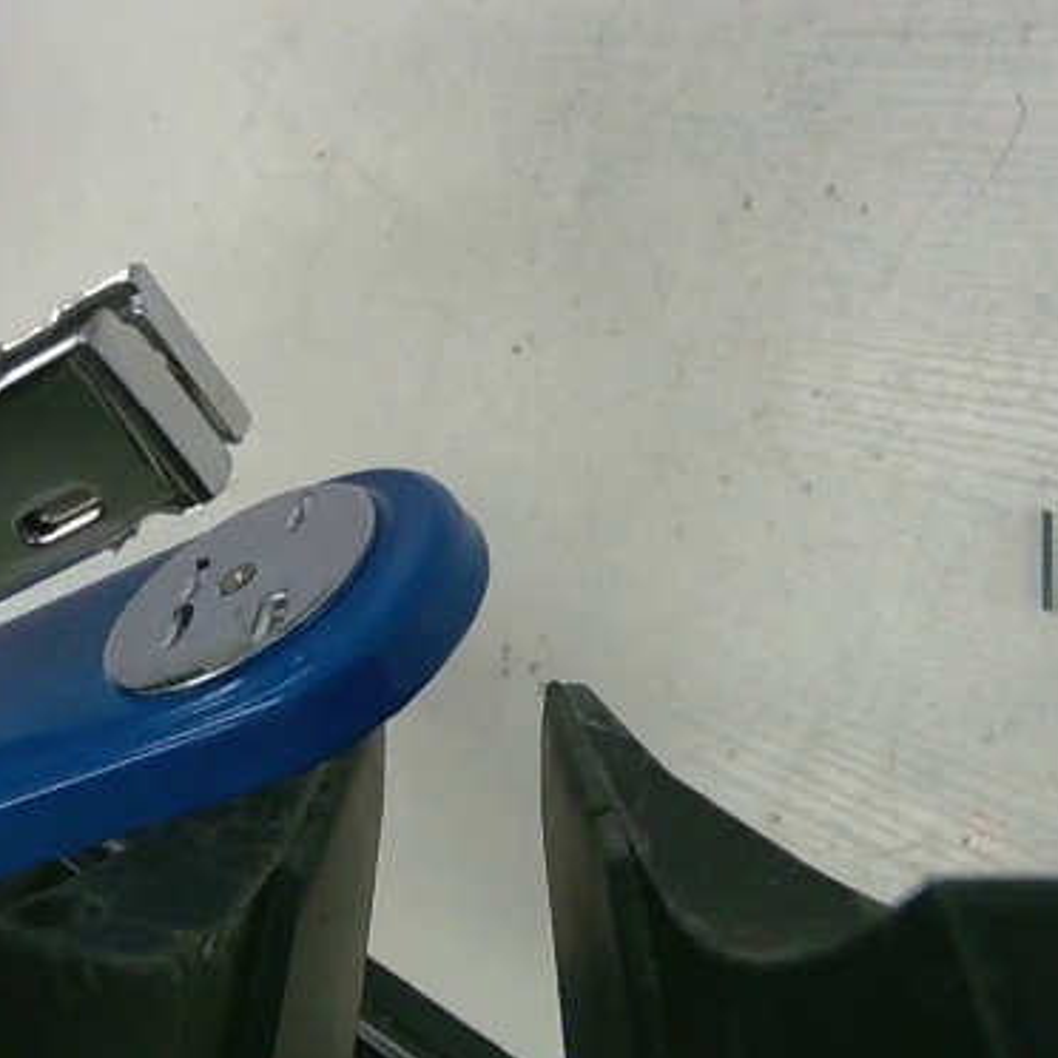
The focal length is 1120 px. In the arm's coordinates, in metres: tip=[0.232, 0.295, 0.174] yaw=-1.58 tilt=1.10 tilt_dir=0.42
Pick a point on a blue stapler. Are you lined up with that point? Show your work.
Blue stapler: at (240, 658)
Spot straight below the gripper: (461, 702)
Offset right in the picture ≈ -0.001 m
Offset up in the picture ≈ 0.006 m
Picture right, in the arm's axes = (cos(yaw), sin(yaw)) = (cos(-1.58), sin(-1.58)) = (-0.009, -1.000)
Picture up, in the arm's axes = (-sin(yaw), cos(yaw)) = (1.000, -0.009)
Move = offset right × picture right + offset up × picture up = -0.001 × (-0.009, -1.000) + 0.006 × (1.000, -0.009) = (0.006, 0.001) m
Target = tip + move = (0.232, 0.295) + (0.006, 0.001) = (0.238, 0.296) m
Length of the move = √(0.006² + 0.001²) = 0.006 m
Lined up (within 0.02 m)? 0.006 < 0.02, so yes
